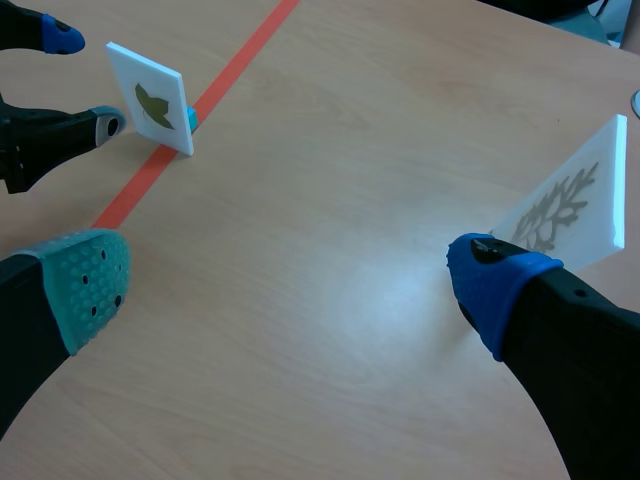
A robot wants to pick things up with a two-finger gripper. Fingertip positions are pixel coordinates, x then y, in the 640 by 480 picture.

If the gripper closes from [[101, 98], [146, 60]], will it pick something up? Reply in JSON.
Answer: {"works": true}

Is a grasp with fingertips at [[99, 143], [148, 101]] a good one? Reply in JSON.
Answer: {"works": false, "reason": "misses"}

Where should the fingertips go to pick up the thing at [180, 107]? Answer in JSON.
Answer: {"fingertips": [[103, 75], [197, 112]]}

